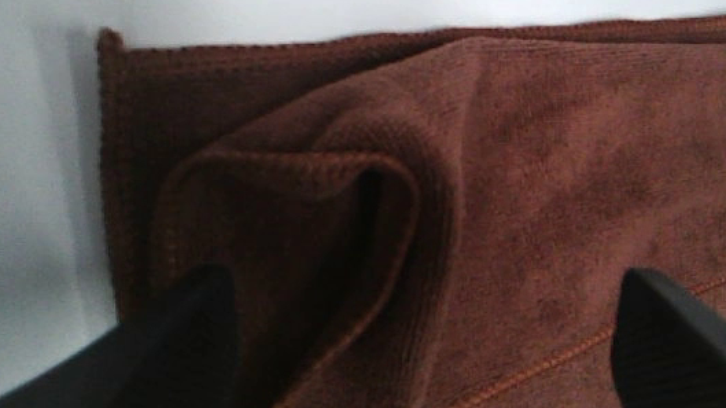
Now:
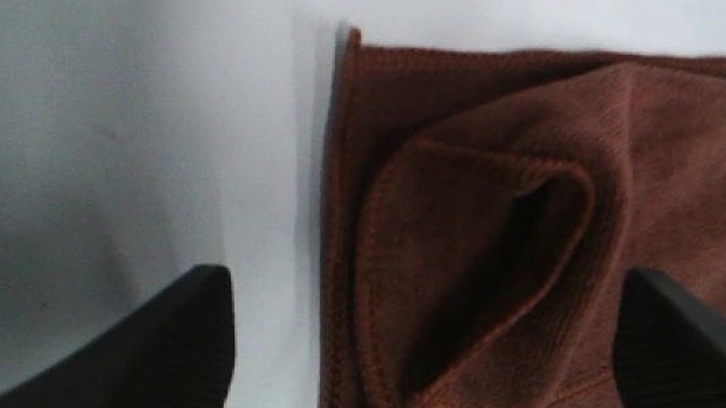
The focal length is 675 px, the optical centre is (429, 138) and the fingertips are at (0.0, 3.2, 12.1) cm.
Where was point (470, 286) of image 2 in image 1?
[307, 306]
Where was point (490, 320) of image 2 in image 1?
[323, 344]
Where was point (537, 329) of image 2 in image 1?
[383, 346]
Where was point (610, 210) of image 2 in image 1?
[435, 201]
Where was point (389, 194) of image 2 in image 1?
[184, 217]
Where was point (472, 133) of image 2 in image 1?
[272, 135]
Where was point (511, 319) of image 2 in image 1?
[344, 340]
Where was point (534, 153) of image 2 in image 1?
[332, 148]
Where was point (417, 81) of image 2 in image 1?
[212, 84]
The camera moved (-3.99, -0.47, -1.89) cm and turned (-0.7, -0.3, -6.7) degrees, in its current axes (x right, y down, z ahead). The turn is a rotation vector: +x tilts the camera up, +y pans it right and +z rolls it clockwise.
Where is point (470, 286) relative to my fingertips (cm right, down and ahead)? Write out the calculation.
In image 1: (307, 306)
Lens distortion: small
Without the rotation = (307, 306) rotated by (0.7, 0.3, 6.7) degrees = (293, 282)
Shift in x = 293 − 470 = -177 px
Pixels from centre = 293 − 429 = -136 px
Depth = (focal length × move right − pixels from centre × move ahead) / shift = (675 × (-3.99) − (-136) × (-1.89)) / (-177) = (-2693.25 − 257.04) / (-177) = -2950.29 / (-177) = 16.7 cm
Right of the camera = (x − centre x) × depth / focal length = (470 − 429) × 16.7 / 675 = 1.0 cm
Down from the camera = (y − centre y) × depth / focal length = (286 − 138) × 16.7 / 675 = 3.7 cm
From the fingertips = (right, down, depth) − fingertips = (1.0, 3.7, 16.7) − (0.0, 3.2, 12.1) = (1.0, 0.5, 4.6) cm
Would the fingertips close on that exact spot? no
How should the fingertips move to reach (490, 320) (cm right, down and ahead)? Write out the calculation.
In image 1: (323, 344)
Lens distortion: small
Without the rotation = (323, 344) rotated by (0.7, 0.3, 6.7) degrees = (304, 321)
Shift in x = 304 − 490 = -186 px
Pixels from centre = 304 − 429 = -125 px
Depth = (focal length × move right − pixels from centre × move ahead) / shift = (675 × (-3.99) − (-125) × (-1.89)) / (-186) = (-2693.25 − 236.25) / (-186) = -2929.5 / (-186) = 15.8 cm
Right of the camera = (x − centre x) × depth / focal length = (490 − 429) × 15.8 / 675 = 1.4 cm
Down from the camera = (y − centre y) × depth / focal length = (320 − 138) × 15.8 / 675 = 4.3 cm
From the fingertips = (right, down, depth) − fingertips = (1.4, 4.3, 15.8) − (0.0, 3.2, 12.1) = (1.4, 1.1, 3.7) cm
Would the fingertips close on that exact spot? no
